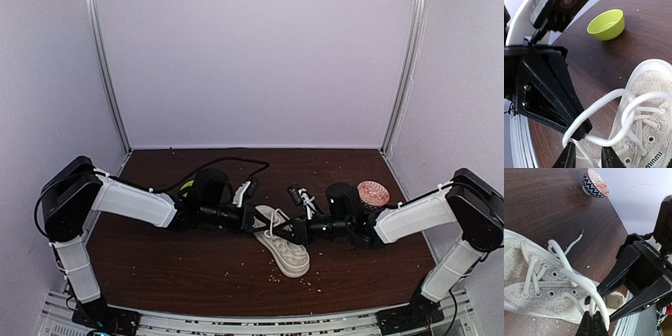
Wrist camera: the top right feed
| more remote of the spot at [535, 9] and the spot at [554, 125] | spot at [554, 125] |
| more remote of the spot at [533, 53] and the spot at [651, 45] | spot at [651, 45] |
| more remote of the spot at [551, 125] and the spot at [645, 88] | spot at [645, 88] |
